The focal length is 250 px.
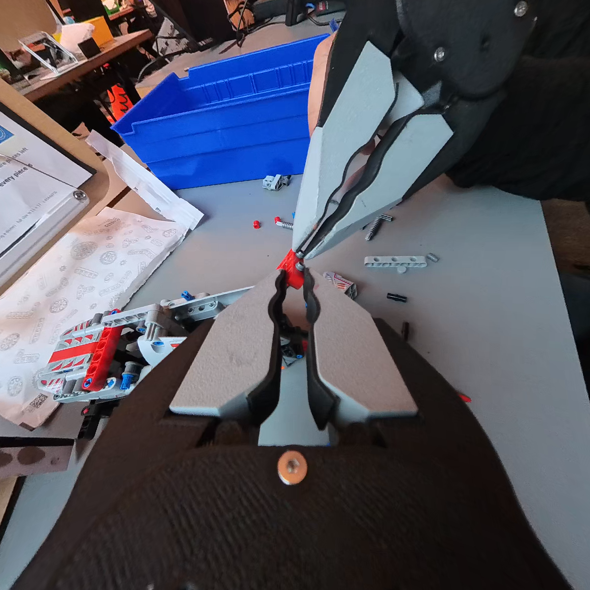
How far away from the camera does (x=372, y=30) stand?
0.112 meters

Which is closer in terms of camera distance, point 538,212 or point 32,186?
point 538,212

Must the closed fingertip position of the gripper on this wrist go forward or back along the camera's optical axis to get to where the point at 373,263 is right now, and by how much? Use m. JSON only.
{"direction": "forward", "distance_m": 0.088}

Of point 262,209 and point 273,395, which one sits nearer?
point 273,395

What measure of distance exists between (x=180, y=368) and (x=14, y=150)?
37.8 centimetres

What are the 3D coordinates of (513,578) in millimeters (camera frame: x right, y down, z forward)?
(33, 43, 38)

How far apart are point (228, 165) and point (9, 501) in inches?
15.70

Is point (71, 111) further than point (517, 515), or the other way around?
point (71, 111)

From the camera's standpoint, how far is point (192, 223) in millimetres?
330

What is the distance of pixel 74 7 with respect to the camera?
8.685 ft

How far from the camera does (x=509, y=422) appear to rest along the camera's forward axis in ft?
0.507

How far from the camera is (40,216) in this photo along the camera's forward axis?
269 millimetres

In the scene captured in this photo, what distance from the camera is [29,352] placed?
0.242m

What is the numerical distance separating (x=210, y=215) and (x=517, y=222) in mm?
353

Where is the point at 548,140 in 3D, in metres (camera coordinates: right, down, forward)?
(0.212, -0.129, 0.207)

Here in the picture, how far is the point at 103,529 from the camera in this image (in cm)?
4.2

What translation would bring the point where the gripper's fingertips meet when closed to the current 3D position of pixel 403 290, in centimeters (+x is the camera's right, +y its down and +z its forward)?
(9.7, 1.1, 6.9)

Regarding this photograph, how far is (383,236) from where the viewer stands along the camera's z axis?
262 mm

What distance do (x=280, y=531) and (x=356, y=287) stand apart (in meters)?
0.206

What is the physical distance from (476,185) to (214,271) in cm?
30.9

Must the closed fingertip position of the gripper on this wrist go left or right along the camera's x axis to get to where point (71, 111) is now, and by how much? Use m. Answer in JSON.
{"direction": "left", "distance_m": 1.286}

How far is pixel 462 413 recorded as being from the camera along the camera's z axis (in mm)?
64

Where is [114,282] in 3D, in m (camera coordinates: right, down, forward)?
(-0.205, -0.014, 0.281)

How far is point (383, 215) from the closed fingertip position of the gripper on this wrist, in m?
0.170

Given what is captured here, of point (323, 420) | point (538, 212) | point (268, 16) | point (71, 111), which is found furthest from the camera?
point (71, 111)

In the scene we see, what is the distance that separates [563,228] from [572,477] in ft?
4.397

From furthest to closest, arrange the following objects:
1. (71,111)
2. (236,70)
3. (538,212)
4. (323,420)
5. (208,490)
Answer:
(71,111) → (236,70) → (538,212) → (323,420) → (208,490)
